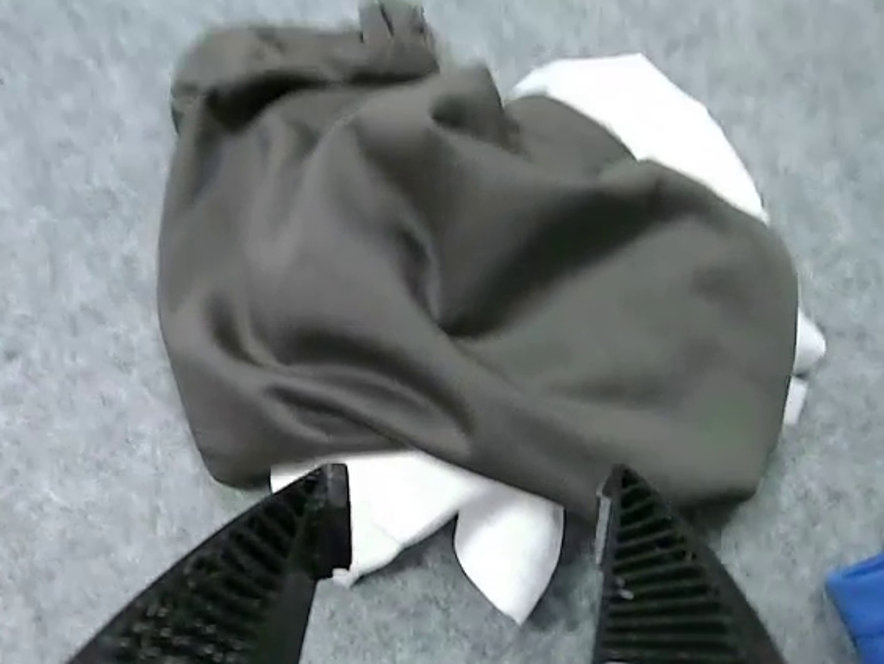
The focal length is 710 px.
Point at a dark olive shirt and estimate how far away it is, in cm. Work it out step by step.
Position in the image: (443, 299)
Opposite edges: (158, 246), (797, 302)
Apparent size = sqrt((797 - 158)**2 + (302 - 246)**2) = 641 px
Physical size ~ 23.8 cm
Distance from the camera = focal length * physical size / apparent size = 710 * 23.8 / 641 = 26.4 cm
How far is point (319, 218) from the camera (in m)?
0.244
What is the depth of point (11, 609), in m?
0.263
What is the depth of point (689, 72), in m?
0.297
